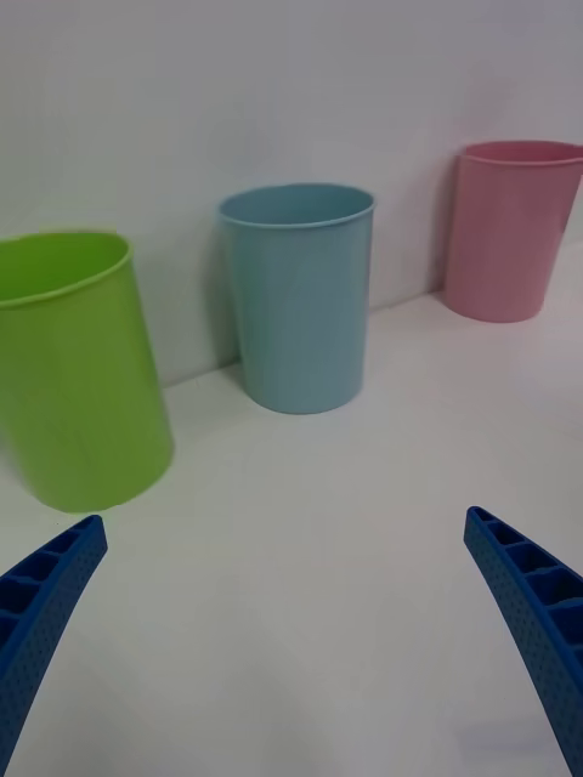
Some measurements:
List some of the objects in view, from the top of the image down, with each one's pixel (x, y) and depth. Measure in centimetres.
1. pink plastic cup: [514, 199], 61.5 cm
2. light blue plastic cup: [298, 255], 44.8 cm
3. green plastic cup: [84, 421], 40.8 cm

